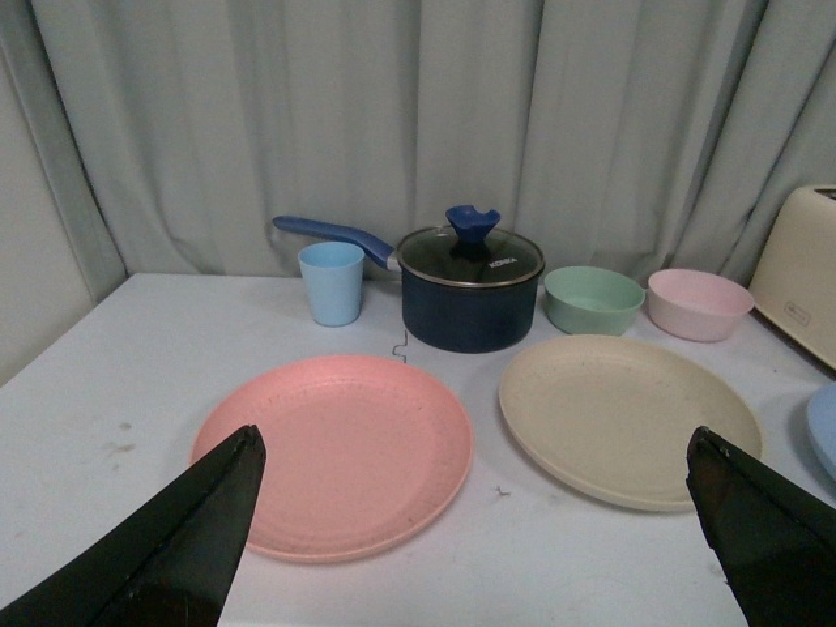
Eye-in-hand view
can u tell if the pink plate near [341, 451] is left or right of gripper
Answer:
Confirmed: left.
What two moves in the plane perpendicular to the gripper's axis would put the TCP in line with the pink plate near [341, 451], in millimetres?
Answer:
To center the pink plate near [341, 451] on the tool axis, the gripper moves 74 millimetres left and 251 millimetres down.
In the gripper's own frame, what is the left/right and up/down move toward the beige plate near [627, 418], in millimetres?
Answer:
The in-plane displacement from the gripper axis to the beige plate near [627, 418] amounts to 187 millimetres right and 252 millimetres down.
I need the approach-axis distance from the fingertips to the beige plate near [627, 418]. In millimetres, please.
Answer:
Around 297 millimetres forward.
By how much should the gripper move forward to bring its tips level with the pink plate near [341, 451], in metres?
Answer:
0.254 metres or so.
